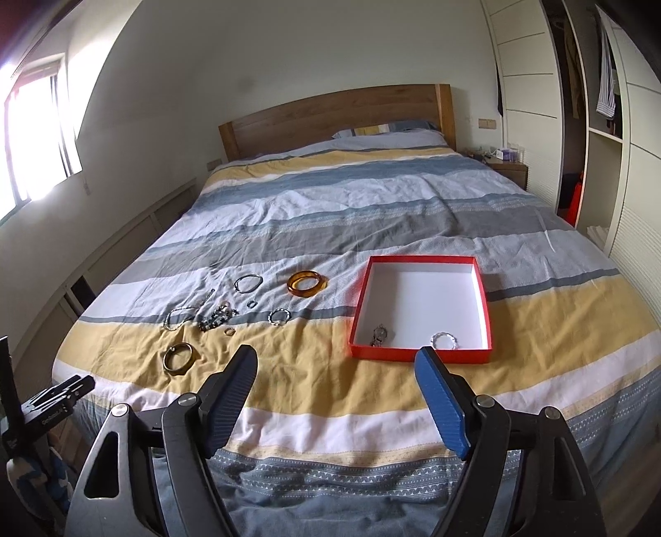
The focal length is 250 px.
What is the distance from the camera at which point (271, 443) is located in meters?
0.266

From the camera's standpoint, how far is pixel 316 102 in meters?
1.551

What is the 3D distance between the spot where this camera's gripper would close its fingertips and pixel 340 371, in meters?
0.232

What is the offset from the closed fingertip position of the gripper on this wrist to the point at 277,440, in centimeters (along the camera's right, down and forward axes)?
(-7.5, 16.3, 14.0)

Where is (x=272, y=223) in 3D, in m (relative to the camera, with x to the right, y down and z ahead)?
(-0.210, -0.191, 0.808)

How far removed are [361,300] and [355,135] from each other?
1613mm

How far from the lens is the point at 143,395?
33.5 centimetres

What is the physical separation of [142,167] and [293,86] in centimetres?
130.2

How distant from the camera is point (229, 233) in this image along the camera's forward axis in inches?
32.40

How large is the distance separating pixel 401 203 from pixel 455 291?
411 mm

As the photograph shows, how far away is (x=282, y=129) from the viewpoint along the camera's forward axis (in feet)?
5.543

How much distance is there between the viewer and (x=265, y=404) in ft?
1.032

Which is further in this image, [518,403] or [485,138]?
[485,138]

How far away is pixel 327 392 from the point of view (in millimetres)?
321

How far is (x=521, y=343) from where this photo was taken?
308 millimetres

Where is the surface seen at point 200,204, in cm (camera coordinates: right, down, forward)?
(-81.2, -46.1, 131.3)

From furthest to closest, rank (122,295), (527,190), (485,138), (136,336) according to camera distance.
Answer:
(485,138)
(527,190)
(122,295)
(136,336)

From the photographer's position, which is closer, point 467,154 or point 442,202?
point 442,202

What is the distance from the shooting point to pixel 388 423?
0.261 meters

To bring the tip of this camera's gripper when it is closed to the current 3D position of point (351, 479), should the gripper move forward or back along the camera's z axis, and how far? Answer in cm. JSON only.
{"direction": "forward", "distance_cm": 8.8}

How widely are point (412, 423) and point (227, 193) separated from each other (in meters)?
1.464

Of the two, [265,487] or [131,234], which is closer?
[265,487]

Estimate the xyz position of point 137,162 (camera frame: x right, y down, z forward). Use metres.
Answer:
(-1.470, -0.880, 1.293)

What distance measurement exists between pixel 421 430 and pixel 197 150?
8.165 ft

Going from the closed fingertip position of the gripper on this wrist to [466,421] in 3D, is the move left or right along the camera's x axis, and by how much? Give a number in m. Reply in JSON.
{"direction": "right", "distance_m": 0.040}

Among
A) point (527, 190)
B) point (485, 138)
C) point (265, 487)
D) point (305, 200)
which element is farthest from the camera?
point (485, 138)

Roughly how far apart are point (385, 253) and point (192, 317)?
45.0cm
